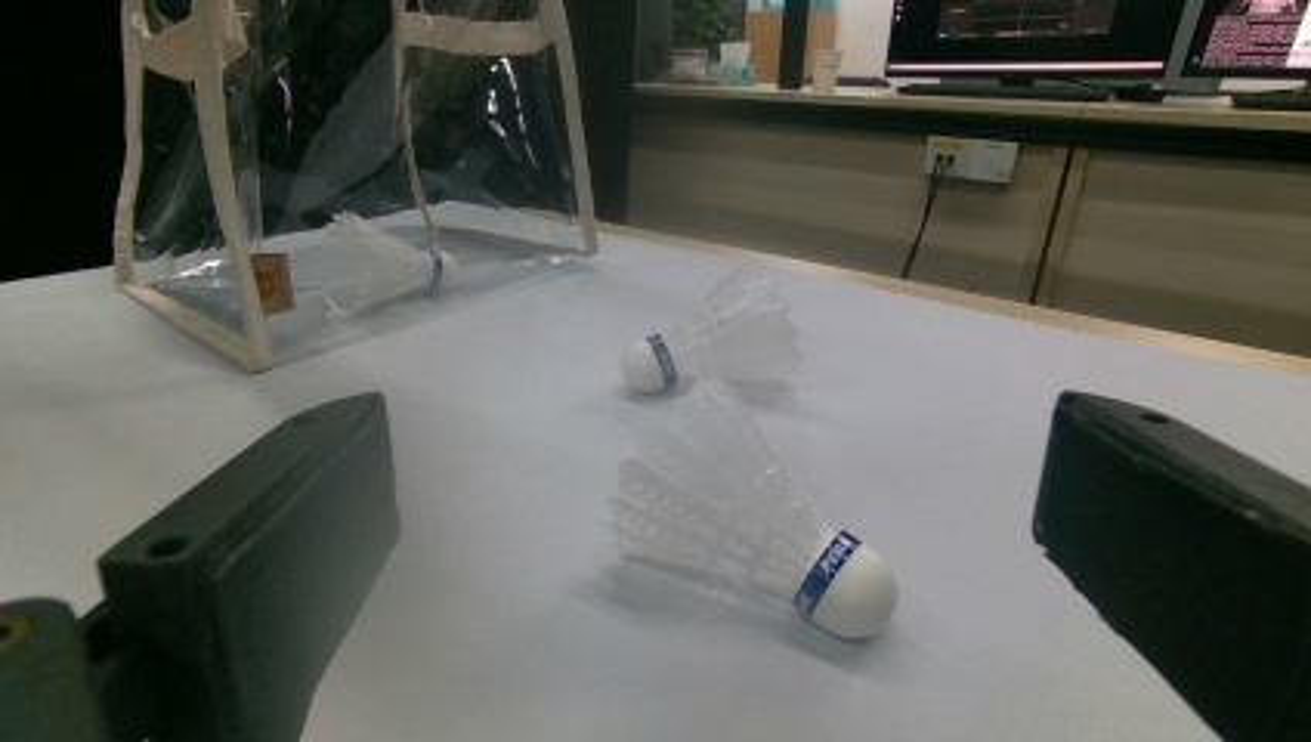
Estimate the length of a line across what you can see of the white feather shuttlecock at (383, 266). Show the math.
Real span ≈ 4.7 cm
Opposite edges: (366, 309), (395, 238)
Apparent span = √((395 - 366)² + (309 - 238)²) = 77 px
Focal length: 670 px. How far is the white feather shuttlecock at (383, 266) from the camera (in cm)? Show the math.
Depth = focal length × real span / apparent span = 670 × 4.7 / 77 = 40.9 cm
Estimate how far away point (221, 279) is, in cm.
37.3
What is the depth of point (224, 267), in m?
0.368
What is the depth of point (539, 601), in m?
0.199
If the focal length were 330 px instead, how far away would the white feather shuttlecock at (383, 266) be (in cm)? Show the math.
Depth = focal length × real span / apparent span = 330 × 4.7 / 77 = 20.1 cm
